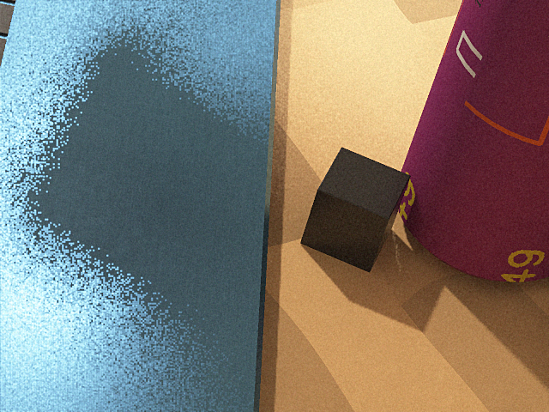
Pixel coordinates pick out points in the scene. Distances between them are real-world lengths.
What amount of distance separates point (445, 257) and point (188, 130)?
0.310 ft

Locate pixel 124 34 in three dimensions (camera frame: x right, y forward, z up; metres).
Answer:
(-0.052, 0.643, 0.059)

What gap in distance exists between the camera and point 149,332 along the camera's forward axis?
0.542 meters

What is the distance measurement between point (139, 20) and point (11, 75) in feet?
0.192

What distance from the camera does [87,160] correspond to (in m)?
0.591

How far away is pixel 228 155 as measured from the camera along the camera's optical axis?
0.608 m

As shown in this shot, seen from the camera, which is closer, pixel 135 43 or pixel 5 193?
pixel 5 193

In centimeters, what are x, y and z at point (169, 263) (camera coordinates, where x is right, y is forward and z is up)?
(-3.2, 56.4, -1.8)

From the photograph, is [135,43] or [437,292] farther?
[135,43]

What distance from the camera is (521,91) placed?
1.815 feet

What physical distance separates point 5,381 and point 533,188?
0.174 metres

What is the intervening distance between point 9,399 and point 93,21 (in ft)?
0.583

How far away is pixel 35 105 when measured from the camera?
1.984 ft

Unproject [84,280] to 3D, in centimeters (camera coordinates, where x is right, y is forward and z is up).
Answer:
(-5.6, 55.1, -2.2)

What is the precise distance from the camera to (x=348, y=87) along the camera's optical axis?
2.194 ft

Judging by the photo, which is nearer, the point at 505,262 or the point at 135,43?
the point at 505,262

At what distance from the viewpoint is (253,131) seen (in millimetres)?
620

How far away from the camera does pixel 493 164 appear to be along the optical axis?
57.2 centimetres

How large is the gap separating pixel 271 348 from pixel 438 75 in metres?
0.102

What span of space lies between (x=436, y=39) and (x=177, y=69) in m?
0.117

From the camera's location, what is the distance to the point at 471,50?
0.562 m
